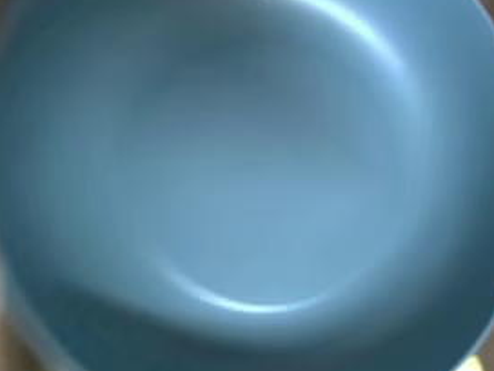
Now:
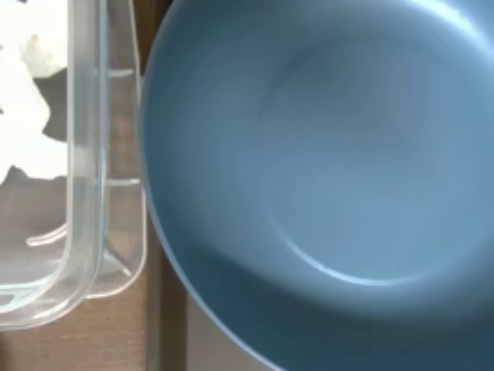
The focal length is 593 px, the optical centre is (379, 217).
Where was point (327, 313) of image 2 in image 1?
[218, 346]
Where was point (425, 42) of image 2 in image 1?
[319, 44]
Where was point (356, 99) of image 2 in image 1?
[244, 107]
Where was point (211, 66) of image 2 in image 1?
[68, 75]
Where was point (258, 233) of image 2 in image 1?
[135, 262]
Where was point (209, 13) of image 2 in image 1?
[61, 14]
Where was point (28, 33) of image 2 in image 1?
out of view
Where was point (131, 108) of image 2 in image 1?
out of view
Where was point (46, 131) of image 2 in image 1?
out of view
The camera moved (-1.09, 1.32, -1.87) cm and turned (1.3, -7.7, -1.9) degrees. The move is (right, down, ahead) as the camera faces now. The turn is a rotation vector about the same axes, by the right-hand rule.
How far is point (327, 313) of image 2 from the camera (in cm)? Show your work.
Match in image 1: (218, 346)
Lens distortion: small
With the camera's turn undone = (218, 346) rotated by (-1.3, 7.7, 1.9) degrees = (296, 352)
Disparity in y = 352 − 313 = 39 px
Pixels from centre = 352 − 217 = 135 px
Depth = (focal length × move down − pixels from centre × move ahead) ÷ disparity = (593 × 1.32 − 135 × (-1.87)) ÷ 39 = (782.76 − (-252.45)) ÷ 39 = 1035.21 ÷ 39 = 26.5 cm
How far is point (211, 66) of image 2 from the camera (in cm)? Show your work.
Match in image 1: (68, 75)
Lens distortion: small
With the camera's turn undone = (68, 75) rotated by (-1.3, 7.7, 1.9) degrees = (169, 89)
Disparity in x = 169 − 211 = -42 px
Pixels from centre = 169 − 379 = -210 px
Depth = (focal length × move right − pixels from centre × move ahead) ÷ disparity = (593 × (-1.09) − (-210) × (-1.87)) ÷ (-42) = (-646.37 − 392.7) ÷ (-42) = -1039.07 ÷ (-42) = 24.7 cm
